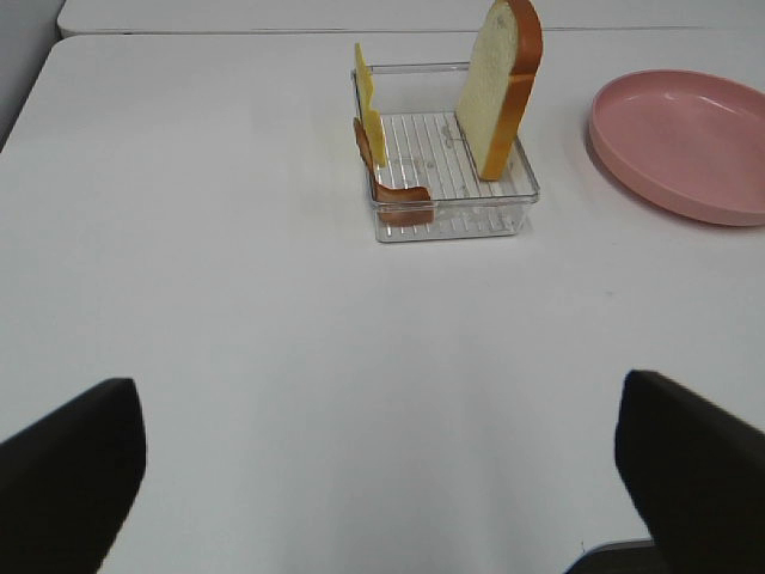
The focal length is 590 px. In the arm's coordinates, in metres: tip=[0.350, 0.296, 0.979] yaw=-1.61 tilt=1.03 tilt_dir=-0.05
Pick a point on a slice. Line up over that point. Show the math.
Slice: pixel (506, 56)
Going straight down, the gripper lands: below the image
Offset right in the image ~ 0.107 m
Offset up in the image ~ 0.365 m
Image right, in the arm's axes = (cos(yaw), sin(yaw)) = (cos(-1.61), sin(-1.61)) = (-0.039, -0.999)
Image up, in the arm's axes = (-sin(yaw), cos(yaw)) = (0.999, -0.039)
Move = offset right * image right + offset up * image up = 0.107 * (-0.039, -0.999) + 0.365 * (0.999, -0.039) = (0.360, -0.121) m
Goal = tip + move = (0.350, 0.296) + (0.360, -0.121) = (0.710, 0.175) m
Length of the move = sqrt(0.360**2 + (-0.121)**2) = 0.380 m
Already lined up (within 0.02 m)? 0.380 >= 0.02, so no
